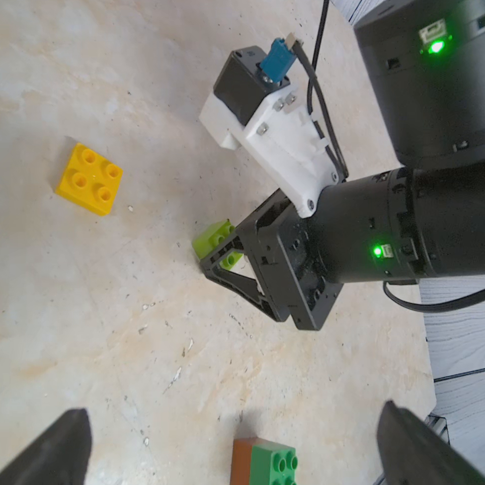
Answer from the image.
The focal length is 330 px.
Q: Report the horizontal and vertical correction that brings the gripper in line with the dark green lego brick at (x=274, y=465). Give it in metres. Use a full sentence.
A: Before approaching the dark green lego brick at (x=274, y=465), the arm must first move 0.033 metres to the right and 0.162 metres down.
Q: I need the approach-axis distance from the fingertips to the dark green lego brick at (x=274, y=465). Give it in metres. Use a full sentence.
A: For the fingertips to be even with the dark green lego brick at (x=274, y=465), the arm must advance 0.081 metres.
